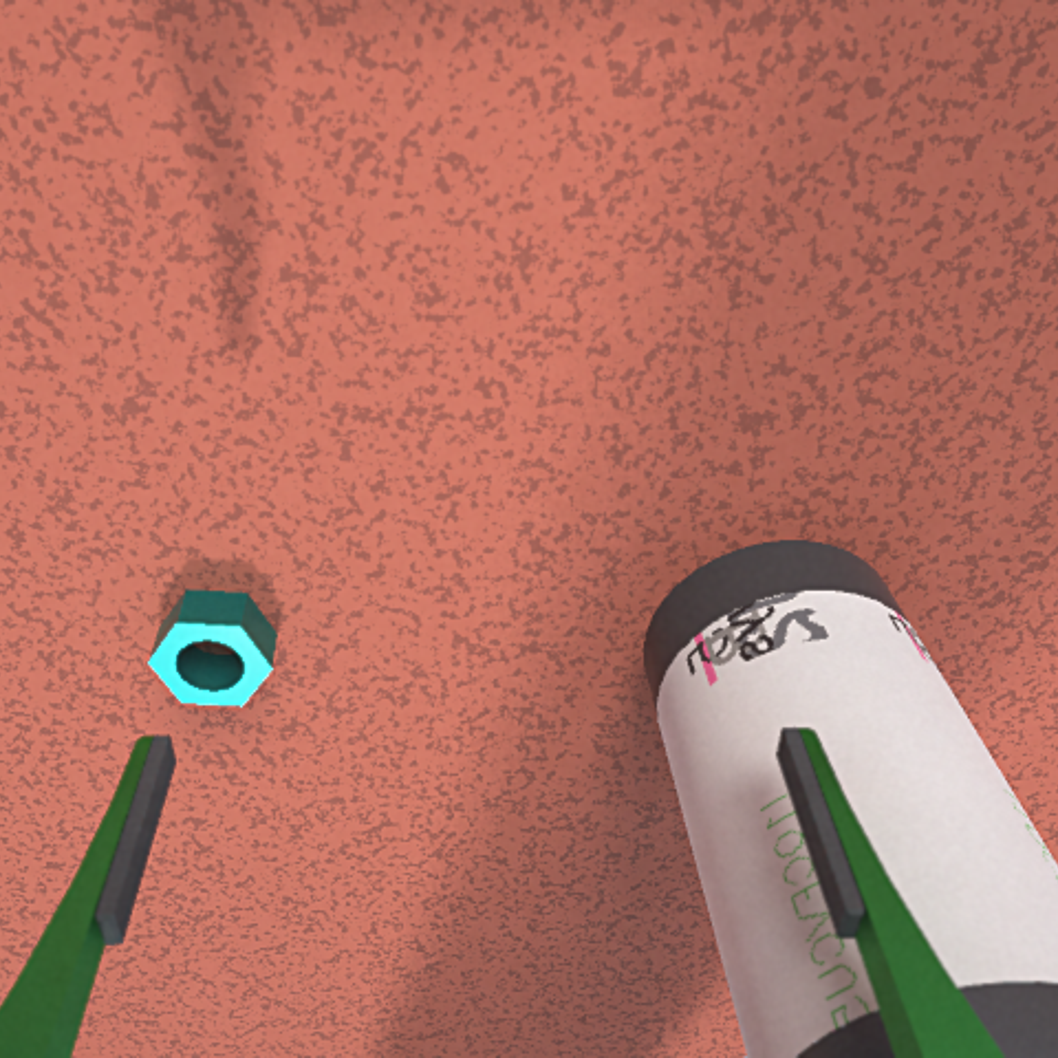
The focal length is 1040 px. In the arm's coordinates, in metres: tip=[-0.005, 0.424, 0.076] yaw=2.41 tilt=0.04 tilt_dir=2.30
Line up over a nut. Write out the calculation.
Nut: pixel (210, 668)
Spot straight below the gripper: (460, 521)
Offset right in the picture ≈ -0.048 m
Offset up in the picture ≈ -0.029 m
Picture right, in the arm's axes = (cos(yaw), sin(yaw)) = (cos(2.41), sin(2.41)) = (-0.744, 0.668)
Picture up, in the arm's axes = (-sin(yaw), cos(yaw)) = (-0.668, -0.744)
Move = offset right × picture right + offset up × picture up = -0.048 × (-0.744, 0.668) + (-0.029) × (-0.668, -0.744) = (0.055, -0.010) m
Target = tip + move = (-0.005, 0.424) + (0.055, -0.010) = (0.050, 0.414) m
Distance to move = √(0.055² + (-0.010)²) = 0.056 m
Lined up to begin with (within 0.02 m)? 0.056 ≥ 0.02, so no
